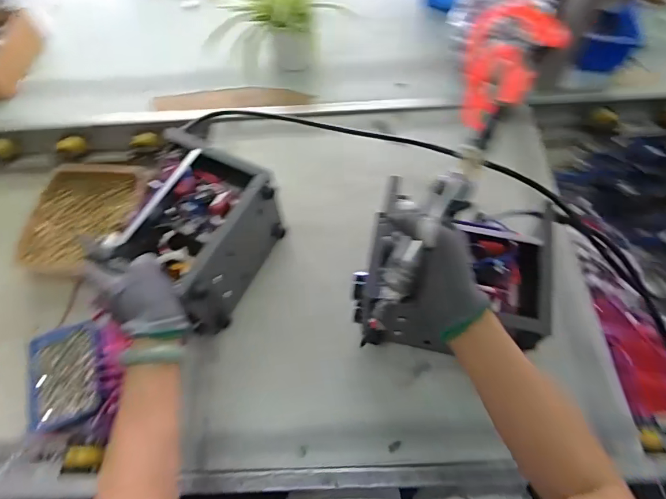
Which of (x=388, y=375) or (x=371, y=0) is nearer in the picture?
(x=388, y=375)

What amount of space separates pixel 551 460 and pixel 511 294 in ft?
0.62

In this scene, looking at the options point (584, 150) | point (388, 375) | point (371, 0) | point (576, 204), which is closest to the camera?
point (388, 375)

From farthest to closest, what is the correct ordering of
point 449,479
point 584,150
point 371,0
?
point 371,0 > point 584,150 > point 449,479

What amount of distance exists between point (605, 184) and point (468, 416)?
1.842 ft

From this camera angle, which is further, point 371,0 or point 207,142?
point 371,0

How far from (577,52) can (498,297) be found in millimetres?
507

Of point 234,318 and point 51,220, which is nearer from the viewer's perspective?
point 234,318

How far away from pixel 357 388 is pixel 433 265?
0.850 feet

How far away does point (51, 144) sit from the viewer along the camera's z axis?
845 mm

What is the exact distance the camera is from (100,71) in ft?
4.12

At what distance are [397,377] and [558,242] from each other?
32.5 centimetres

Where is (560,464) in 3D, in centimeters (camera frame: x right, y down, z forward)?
(20.6, 19.4, 38.5)

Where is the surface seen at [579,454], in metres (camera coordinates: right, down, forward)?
(0.219, 0.183, 0.379)

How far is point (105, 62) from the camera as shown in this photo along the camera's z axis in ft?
4.07

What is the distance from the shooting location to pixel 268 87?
0.82 metres

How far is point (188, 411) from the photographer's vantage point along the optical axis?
1.883ft

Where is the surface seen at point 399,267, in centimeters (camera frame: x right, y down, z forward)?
(7.1, 2.0, 45.9)

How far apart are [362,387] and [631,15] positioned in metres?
0.82

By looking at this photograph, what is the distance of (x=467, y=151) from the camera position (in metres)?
0.47

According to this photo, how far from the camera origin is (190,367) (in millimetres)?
594

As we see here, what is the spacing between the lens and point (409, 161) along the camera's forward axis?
2.481 feet

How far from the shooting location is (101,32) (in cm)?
119.5
